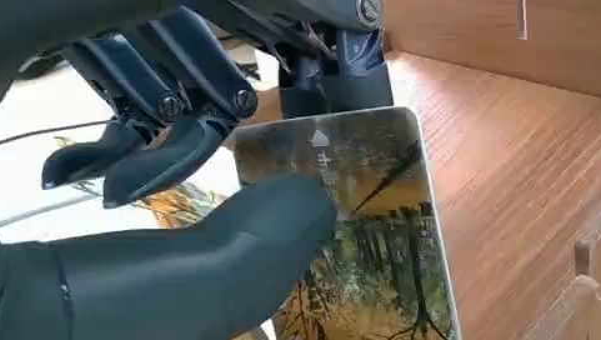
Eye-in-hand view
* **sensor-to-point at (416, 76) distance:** 0.274 m
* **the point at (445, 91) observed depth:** 0.254 m
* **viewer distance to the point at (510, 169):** 0.197 m
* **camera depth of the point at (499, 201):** 0.188 m
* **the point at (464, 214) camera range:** 0.191 m
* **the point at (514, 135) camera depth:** 0.209 m
